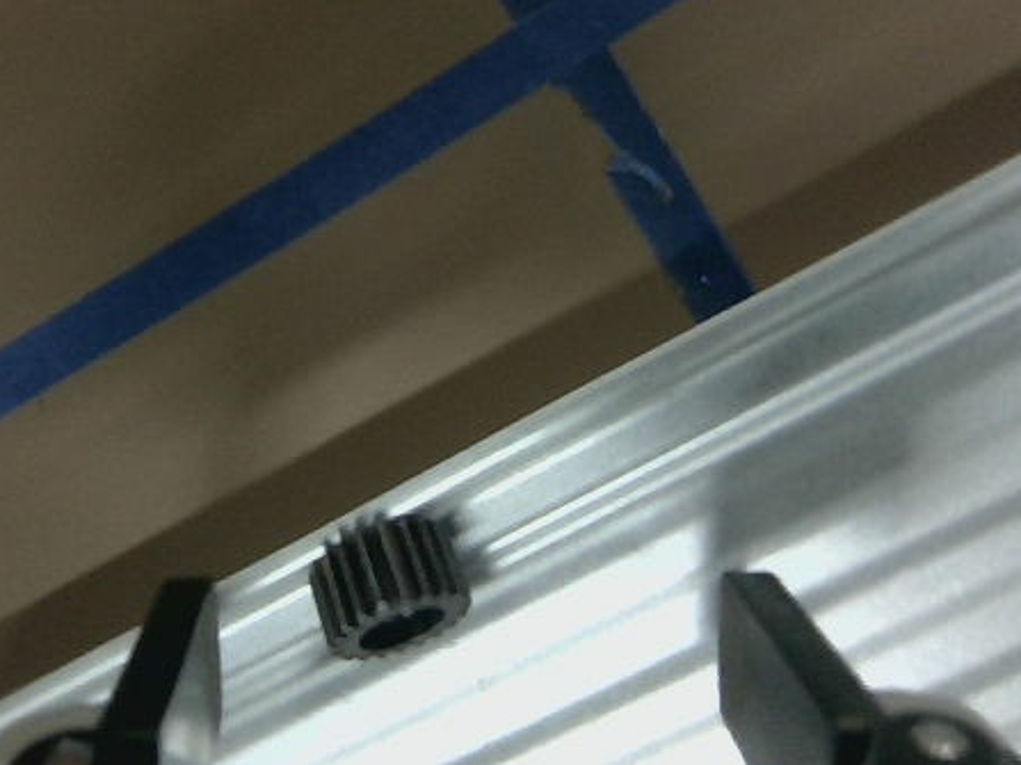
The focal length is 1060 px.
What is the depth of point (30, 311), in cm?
17.4
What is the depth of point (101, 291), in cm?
17.2
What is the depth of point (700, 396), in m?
0.154
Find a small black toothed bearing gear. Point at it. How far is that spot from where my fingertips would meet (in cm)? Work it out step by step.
Where the fingertips would meet: at (464, 619), depth: about 16.0 cm
Small black toothed bearing gear: at (389, 585), depth: about 14.7 cm
Ahead = object depth - fingertip depth = 14.7 - 16.0 = -1.3 cm
Right of the fingertips: about -1.1 cm
Down from the fingertips: about -1.0 cm
Straight-line distance = sqrt(ahead^2 + right^2 + down^2) = sqrt((-1.3)^2 + (-1.1)^2 + (-1.0)^2) = 2.0 cm
